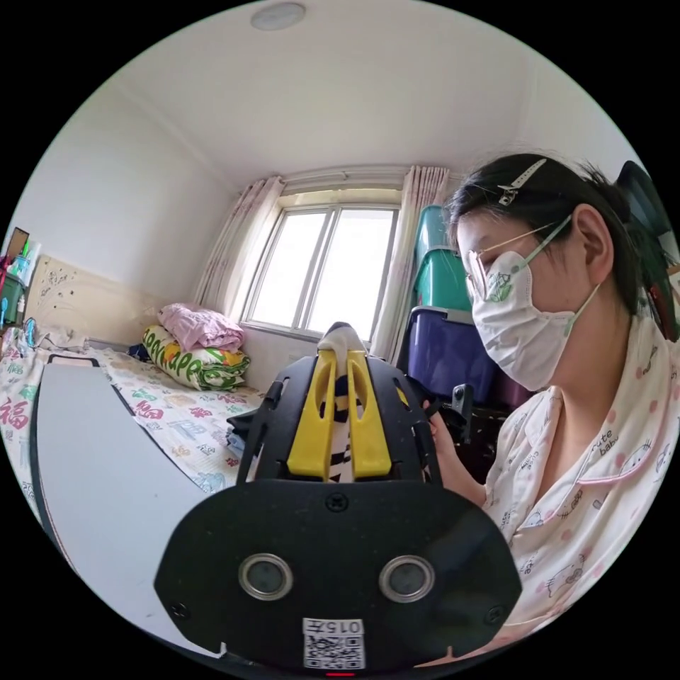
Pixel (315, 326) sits 209 centimeters from the camera.
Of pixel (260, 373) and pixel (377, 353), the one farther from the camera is pixel (260, 373).
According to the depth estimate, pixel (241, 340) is 186 centimeters from the camera.
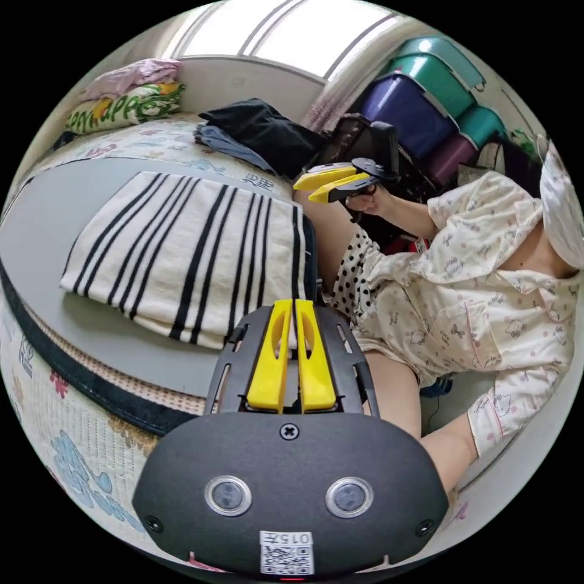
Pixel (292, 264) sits 32 centimeters from the camera.
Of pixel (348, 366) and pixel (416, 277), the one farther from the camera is pixel (416, 277).
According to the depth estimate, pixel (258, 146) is 50 centimeters from the camera.
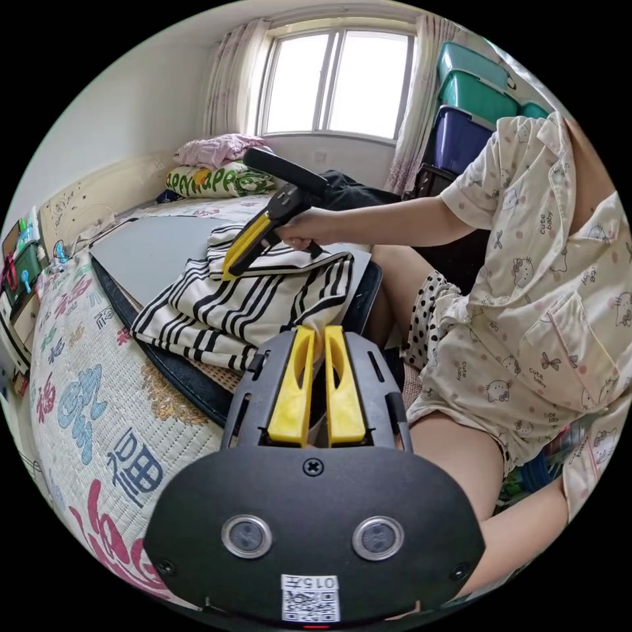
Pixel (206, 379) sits 24 centimeters from the camera.
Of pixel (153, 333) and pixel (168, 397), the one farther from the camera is pixel (153, 333).
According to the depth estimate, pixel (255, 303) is 31 centimeters from the camera.
